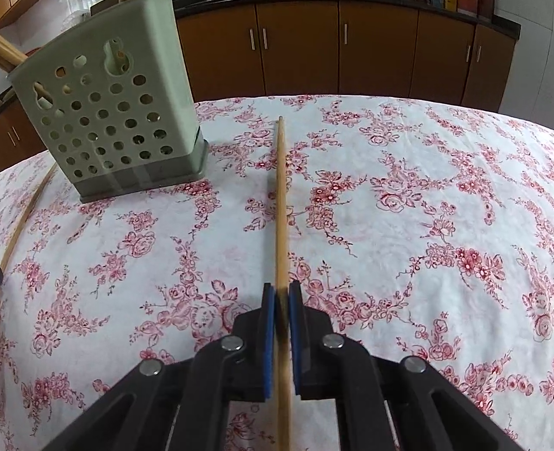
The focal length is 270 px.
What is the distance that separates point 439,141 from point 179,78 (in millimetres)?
236

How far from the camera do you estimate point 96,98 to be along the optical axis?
5.11 inches

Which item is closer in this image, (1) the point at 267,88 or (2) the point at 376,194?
(2) the point at 376,194

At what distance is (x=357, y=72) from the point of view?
3.746ft

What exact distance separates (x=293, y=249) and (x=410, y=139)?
0.165m

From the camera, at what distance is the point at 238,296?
5.22 inches

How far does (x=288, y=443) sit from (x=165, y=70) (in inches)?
8.07

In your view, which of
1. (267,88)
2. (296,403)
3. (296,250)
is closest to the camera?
(296,403)

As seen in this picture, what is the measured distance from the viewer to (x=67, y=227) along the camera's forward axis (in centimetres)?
17.9

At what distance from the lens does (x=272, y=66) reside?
1125 millimetres

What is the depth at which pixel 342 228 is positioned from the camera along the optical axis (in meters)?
0.156

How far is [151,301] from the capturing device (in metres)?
0.133

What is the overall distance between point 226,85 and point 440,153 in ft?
4.102

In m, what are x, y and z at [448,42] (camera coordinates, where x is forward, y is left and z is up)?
(0.925, -0.900, 0.970)

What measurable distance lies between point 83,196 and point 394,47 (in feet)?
4.618

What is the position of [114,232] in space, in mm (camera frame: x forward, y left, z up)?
(169, 119, -5)

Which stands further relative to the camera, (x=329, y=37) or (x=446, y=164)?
(x=329, y=37)

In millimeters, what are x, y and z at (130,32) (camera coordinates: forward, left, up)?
(102, 83, 109)

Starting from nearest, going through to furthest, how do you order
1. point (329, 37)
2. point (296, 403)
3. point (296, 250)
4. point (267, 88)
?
point (296, 403)
point (296, 250)
point (329, 37)
point (267, 88)

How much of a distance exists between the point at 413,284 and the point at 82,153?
0.810ft

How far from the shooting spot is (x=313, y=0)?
0.858m

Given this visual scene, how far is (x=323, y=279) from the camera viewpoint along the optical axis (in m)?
0.135

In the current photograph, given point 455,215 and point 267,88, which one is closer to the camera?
point 455,215
